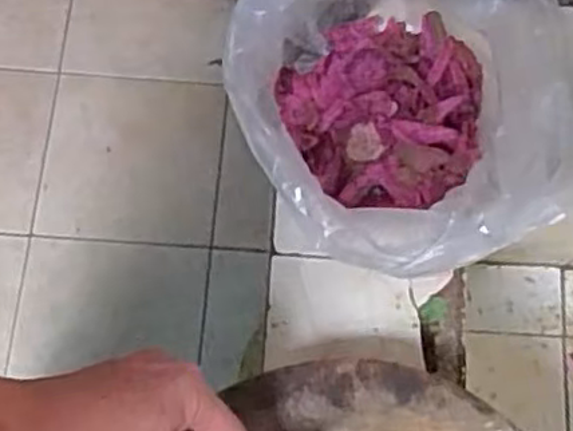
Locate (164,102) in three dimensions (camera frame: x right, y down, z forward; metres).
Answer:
(-0.211, -0.195, 1.453)

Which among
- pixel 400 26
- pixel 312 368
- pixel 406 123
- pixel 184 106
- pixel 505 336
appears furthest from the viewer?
pixel 184 106

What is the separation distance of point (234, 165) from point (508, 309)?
2.146 ft

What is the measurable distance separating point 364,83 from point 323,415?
0.22 meters

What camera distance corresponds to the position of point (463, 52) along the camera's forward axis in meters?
0.62

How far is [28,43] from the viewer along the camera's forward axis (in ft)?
4.83

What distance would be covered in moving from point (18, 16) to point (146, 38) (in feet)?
0.76

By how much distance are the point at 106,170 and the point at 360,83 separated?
3.013 ft

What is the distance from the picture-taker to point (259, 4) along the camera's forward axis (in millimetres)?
521

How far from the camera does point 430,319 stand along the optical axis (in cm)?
58.1

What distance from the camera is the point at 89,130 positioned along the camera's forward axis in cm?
143.7

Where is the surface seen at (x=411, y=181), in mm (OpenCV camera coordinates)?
(85, -23, 572)

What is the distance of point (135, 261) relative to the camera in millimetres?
1383

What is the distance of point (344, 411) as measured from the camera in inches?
19.87

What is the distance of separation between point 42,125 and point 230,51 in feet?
3.24

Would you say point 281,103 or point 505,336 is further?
point 505,336

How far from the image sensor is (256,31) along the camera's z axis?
0.53m

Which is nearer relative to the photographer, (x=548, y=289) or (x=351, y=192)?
(x=351, y=192)

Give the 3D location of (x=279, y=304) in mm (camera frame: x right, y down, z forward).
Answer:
(-5, 60, 576)

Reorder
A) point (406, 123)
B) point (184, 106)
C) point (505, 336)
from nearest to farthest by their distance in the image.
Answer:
point (406, 123), point (505, 336), point (184, 106)

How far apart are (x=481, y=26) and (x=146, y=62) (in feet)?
3.25

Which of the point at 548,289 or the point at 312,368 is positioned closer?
the point at 312,368

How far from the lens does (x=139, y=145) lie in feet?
4.71
